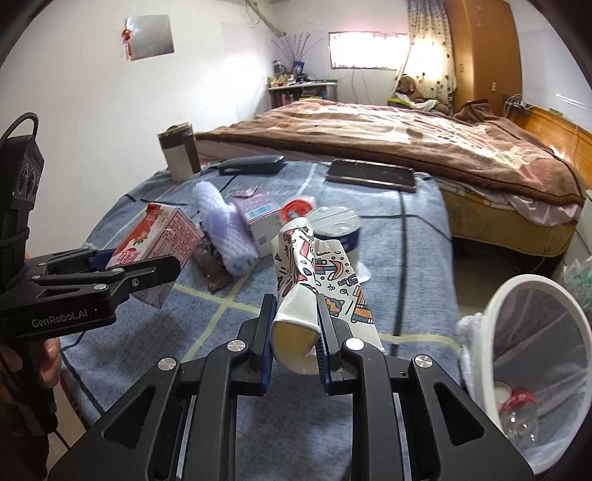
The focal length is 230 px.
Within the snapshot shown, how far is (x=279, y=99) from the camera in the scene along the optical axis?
90.79 inches

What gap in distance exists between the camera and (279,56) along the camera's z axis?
2111 millimetres

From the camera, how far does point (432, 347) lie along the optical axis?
0.139 m

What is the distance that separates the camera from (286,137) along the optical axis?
73.0 cm

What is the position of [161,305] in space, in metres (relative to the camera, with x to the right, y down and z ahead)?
(-0.095, 0.044, 0.147)

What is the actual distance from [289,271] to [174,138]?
0.453 meters

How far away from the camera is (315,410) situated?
12.4cm

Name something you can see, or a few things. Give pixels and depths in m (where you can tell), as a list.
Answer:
- white-rimmed bin (492, 333)
- purple drink carton (259, 218): 0.223 m
- crushed patterned paper cup (311, 285): 0.102 m
- red cap (521, 399)

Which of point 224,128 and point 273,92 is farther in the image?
point 273,92

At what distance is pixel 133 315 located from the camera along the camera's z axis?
0.201 metres

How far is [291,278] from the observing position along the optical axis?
0.374ft

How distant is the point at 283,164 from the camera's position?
43.3cm

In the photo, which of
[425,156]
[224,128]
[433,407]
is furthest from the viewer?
[224,128]

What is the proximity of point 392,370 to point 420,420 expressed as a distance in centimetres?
2.3

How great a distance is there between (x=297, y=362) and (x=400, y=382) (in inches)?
1.76

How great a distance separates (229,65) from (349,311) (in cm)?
231.8

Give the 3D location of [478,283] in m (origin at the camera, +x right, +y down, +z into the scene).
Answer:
(0.801, 0.159, 0.712)

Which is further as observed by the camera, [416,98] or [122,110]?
[416,98]
